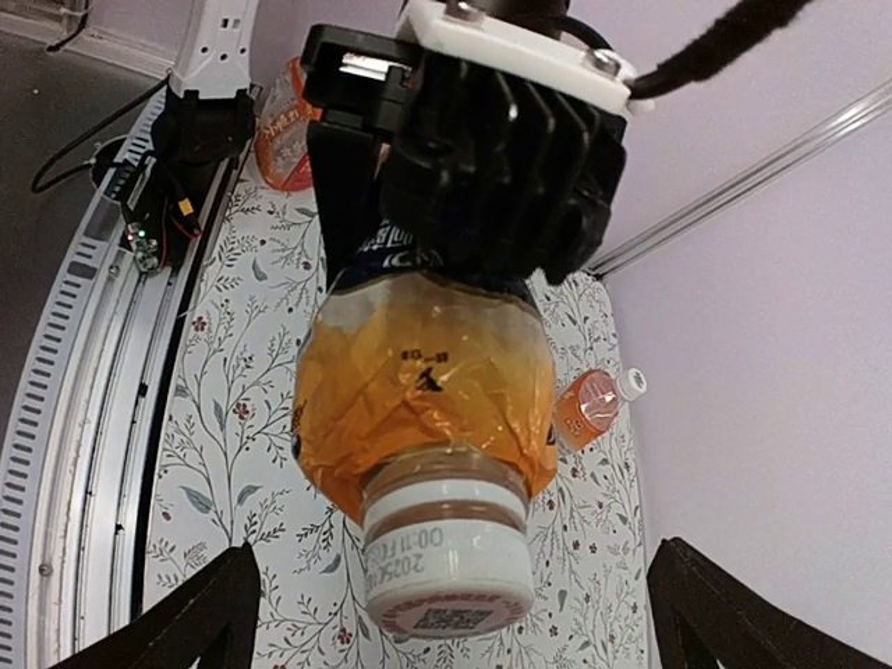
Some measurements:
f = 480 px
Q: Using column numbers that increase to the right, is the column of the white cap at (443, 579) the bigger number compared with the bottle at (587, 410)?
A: No
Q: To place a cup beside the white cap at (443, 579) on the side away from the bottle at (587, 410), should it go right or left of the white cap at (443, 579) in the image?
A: Left
